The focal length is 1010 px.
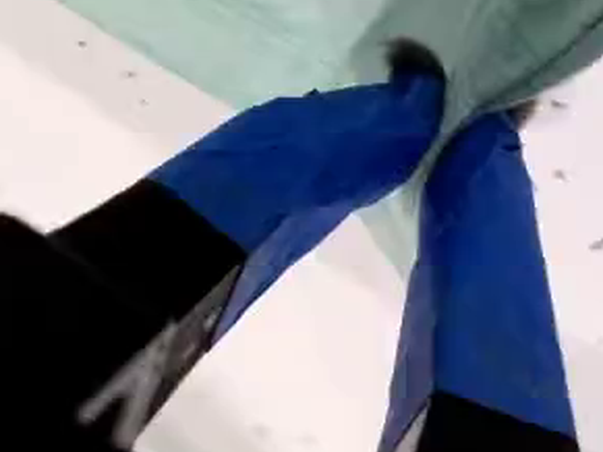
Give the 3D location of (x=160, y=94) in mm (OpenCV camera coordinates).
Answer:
(-40, -38, 298)

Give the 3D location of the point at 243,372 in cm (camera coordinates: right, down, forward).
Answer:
(-2.0, 5.2, 37.3)

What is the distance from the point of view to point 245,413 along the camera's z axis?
0.39 m

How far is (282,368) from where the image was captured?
362mm

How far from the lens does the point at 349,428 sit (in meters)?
0.37

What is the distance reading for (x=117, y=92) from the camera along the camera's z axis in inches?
12.01

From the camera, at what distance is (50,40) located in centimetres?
30.2

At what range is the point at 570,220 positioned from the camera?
271 millimetres

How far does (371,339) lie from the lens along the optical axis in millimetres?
333

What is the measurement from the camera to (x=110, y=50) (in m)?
0.30

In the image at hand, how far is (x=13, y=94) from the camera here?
0.32 m

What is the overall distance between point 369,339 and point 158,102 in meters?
0.10

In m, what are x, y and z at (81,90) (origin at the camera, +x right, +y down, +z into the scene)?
(-0.064, -0.040, 0.310)
